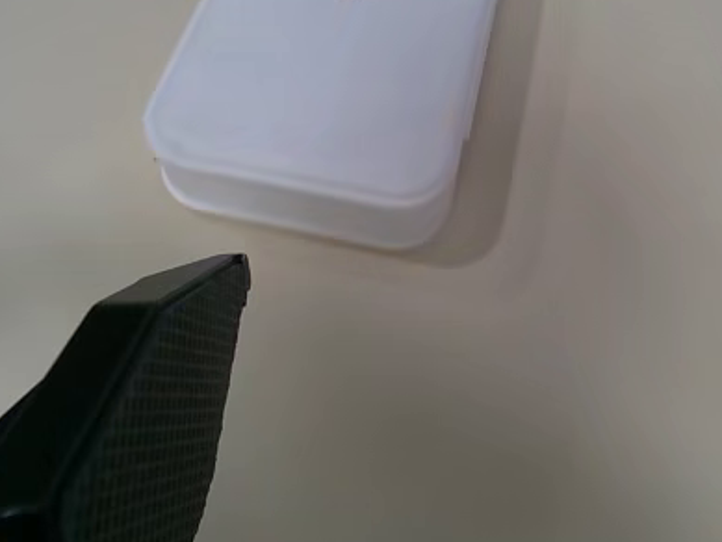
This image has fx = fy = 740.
**Kindly provide the distance between the surface at 208,438 and the surface at 437,62.
[A] 20.8 cm [B] 10.4 cm**
B

**Kindly provide the distance between the surface at 570,91 and the surface at 518,244.
[A] 2.8 cm [B] 1.5 cm [C] 5.0 cm**
C

**Kindly provide the distance between the surface at 227,273 and the surface at 143,420.
[A] 6.4 cm [B] 2.9 cm**
B

**Guess how far the surface at 407,97 is from the lens.
[A] 23.1 cm [B] 15.9 cm**
B

**distance from camera to the surface at 227,273?
[A] 20.7 cm [B] 9.7 cm**
B

